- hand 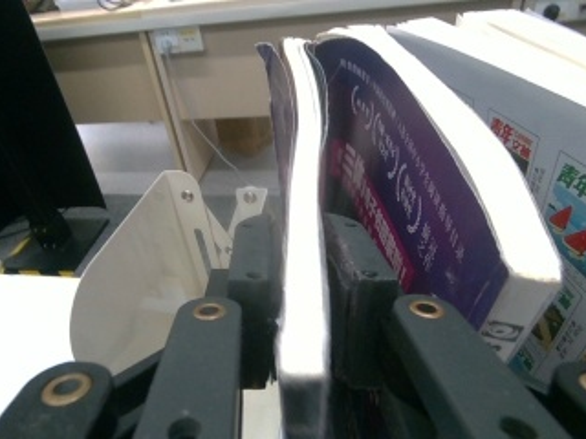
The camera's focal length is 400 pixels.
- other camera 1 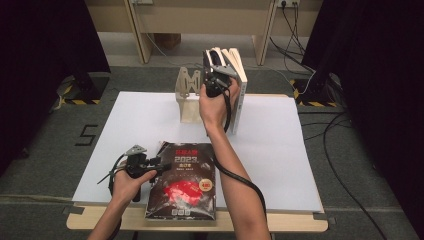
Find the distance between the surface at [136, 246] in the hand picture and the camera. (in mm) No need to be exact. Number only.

247

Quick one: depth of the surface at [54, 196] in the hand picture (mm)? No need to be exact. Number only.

1435

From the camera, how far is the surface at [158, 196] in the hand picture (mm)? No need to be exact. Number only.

271

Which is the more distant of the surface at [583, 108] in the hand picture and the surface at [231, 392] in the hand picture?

surface at [583, 108] in the hand picture

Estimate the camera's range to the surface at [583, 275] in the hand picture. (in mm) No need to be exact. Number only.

122

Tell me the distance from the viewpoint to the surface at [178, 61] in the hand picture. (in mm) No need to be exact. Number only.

1398

